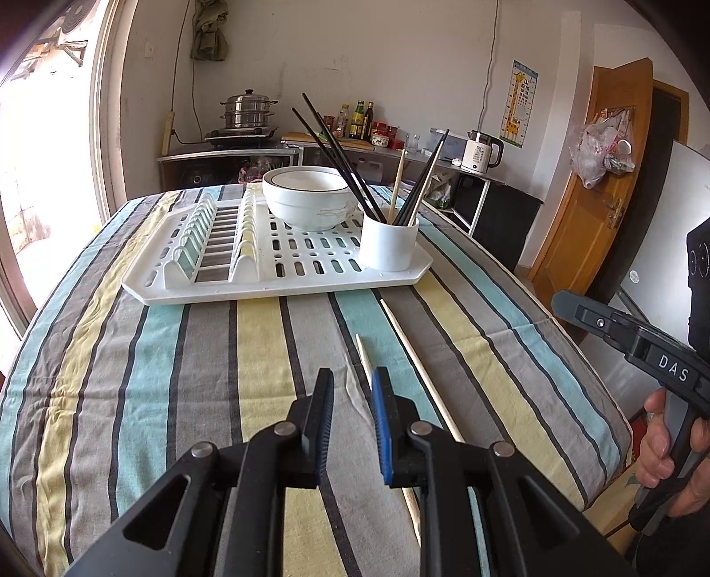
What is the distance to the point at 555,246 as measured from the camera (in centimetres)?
151.1

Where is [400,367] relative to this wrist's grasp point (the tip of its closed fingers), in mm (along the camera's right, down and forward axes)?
(41, 17, 88)

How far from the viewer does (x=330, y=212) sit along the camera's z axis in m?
0.329

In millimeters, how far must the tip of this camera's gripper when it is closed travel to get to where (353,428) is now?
64

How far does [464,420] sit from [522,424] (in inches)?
2.43

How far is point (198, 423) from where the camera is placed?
0.151 metres

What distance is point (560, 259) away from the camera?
142.1cm

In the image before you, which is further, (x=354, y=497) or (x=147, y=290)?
(x=147, y=290)

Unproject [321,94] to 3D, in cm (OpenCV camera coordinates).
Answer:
(-16.1, -115.4, 116.2)

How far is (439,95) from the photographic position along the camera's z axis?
3.931 ft

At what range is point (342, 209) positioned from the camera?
33.6cm

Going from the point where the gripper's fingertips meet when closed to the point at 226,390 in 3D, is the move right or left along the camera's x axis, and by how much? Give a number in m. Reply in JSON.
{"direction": "left", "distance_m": 0.089}

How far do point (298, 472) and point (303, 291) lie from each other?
204mm

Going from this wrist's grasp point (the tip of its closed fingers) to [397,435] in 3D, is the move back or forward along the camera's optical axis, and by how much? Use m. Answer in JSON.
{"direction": "back", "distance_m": 0.054}

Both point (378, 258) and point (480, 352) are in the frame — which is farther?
point (378, 258)

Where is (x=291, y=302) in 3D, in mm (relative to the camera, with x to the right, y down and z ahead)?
(-57, -2, 259)

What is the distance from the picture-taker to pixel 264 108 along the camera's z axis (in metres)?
0.994

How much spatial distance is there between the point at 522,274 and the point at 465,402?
2077mm

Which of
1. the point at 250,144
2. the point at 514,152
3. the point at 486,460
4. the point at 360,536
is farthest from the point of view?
the point at 514,152

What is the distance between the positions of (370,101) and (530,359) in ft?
5.062

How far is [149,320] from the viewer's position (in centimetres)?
20.8

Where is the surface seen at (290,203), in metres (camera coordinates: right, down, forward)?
(-0.073, -0.124, 0.312)

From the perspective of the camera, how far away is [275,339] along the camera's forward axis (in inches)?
8.69

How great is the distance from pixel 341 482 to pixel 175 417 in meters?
0.120

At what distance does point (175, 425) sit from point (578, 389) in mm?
386

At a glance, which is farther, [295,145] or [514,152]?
[514,152]

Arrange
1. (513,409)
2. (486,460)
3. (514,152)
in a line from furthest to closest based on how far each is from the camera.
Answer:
(514,152) → (513,409) → (486,460)
